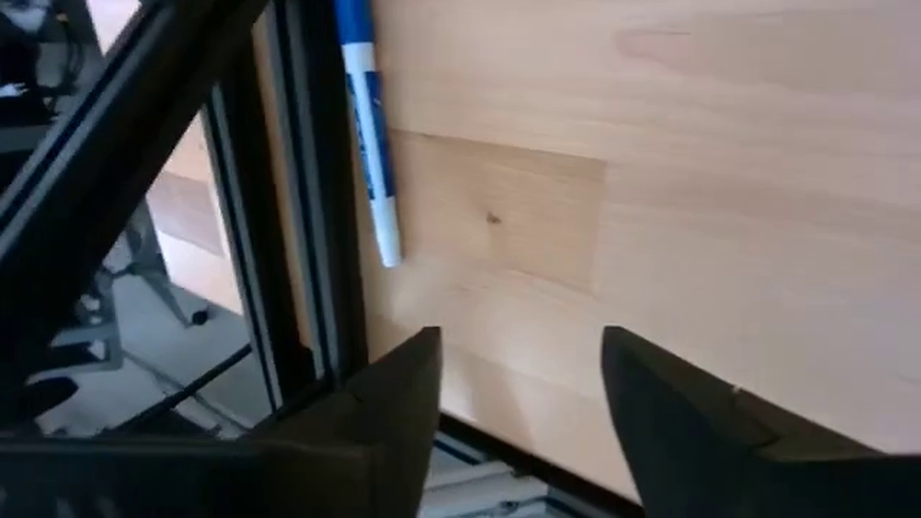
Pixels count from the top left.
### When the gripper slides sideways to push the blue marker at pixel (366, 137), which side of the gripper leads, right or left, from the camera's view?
left

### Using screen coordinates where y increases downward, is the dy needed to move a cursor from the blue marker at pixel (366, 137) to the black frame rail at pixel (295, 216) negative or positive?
positive

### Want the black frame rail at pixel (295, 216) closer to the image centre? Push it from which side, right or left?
left

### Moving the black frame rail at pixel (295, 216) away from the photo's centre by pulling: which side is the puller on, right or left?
left

